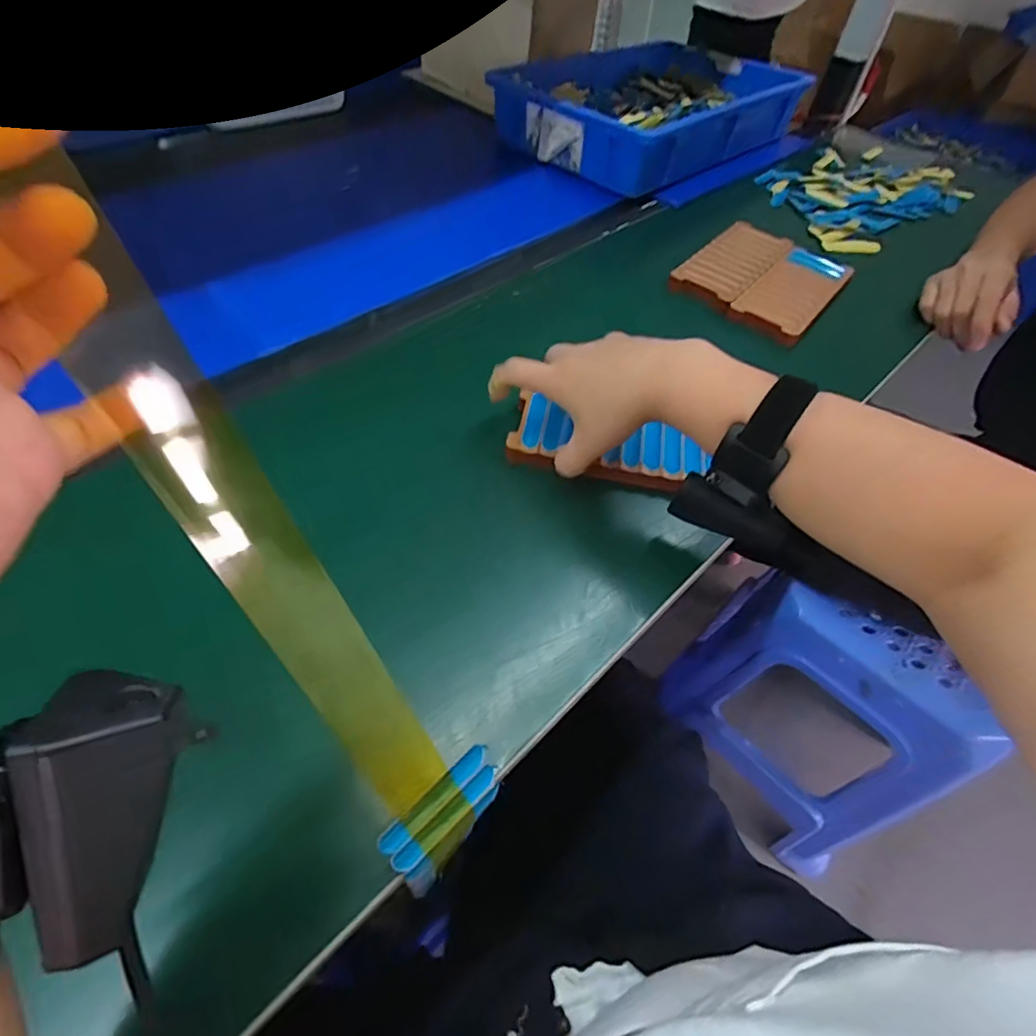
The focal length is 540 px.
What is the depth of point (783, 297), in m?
0.564
